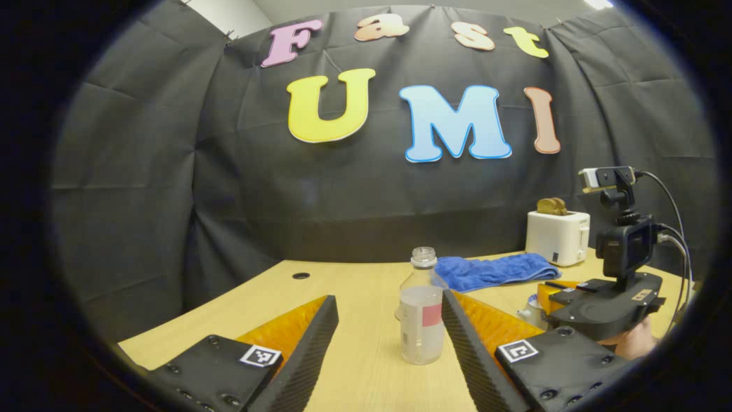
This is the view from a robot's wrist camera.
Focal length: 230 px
[INFO] nearer the camera, the spot at 259,62 or the spot at 414,369: the spot at 414,369
[INFO] foreground pick, the spot at 259,254 vs the spot at 320,73: the spot at 320,73
[INFO] the spot at 277,229 depth (from camera): 82.3cm
